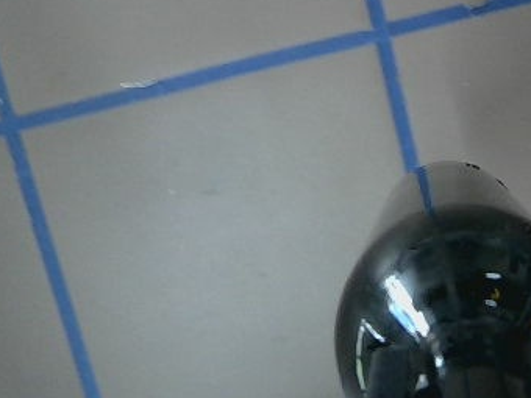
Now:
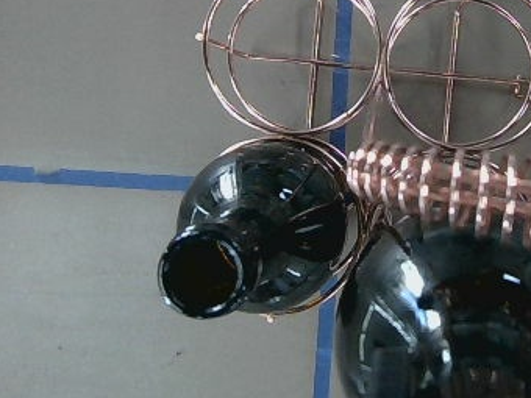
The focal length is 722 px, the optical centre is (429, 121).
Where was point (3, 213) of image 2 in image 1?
[446, 56]
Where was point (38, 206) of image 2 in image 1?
[477, 40]
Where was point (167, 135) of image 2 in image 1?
out of view
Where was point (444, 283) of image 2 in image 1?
moved
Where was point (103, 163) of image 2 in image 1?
out of view
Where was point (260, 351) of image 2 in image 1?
out of view
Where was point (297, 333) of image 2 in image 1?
out of view
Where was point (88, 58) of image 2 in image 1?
out of view
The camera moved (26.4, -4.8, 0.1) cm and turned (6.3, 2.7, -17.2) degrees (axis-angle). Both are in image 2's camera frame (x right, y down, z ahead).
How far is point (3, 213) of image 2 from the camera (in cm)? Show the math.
In image 1: (446, 56)
Lens distortion: small
Corrected for the turn = (446, 56) rotated by (-6.3, -2.7, 17.2) degrees = (419, 137)
Parallax in x = 419 − 3 = 416 px
Pixels from centre = 419 − 429 = -10 px
Depth = (focal length × move right − pixels from centre × move ahead) ÷ parallax = (722 × 26.4 − (-10) × 0.1) ÷ 416 = (19060.8 − (-1)) ÷ 416 = 19061.8 ÷ 416 = 45.8 cm
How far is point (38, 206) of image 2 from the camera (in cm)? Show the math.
In image 1: (477, 40)
Lens distortion: small
Corrected for the turn = (477, 40) rotated by (-6.3, -2.7, 17.2) degrees = (453, 131)
Parallax in x = 453 − 38 = 415 px
Pixels from centre = 453 − 429 = 24 px
Depth = (focal length × move right − pixels from centre × move ahead) ÷ parallax = (722 × 26.4 − 24 × 0.1) ÷ 415 = (19060.8 − 2.4) ÷ 415 = 19058.4 ÷ 415 = 45.9 cm
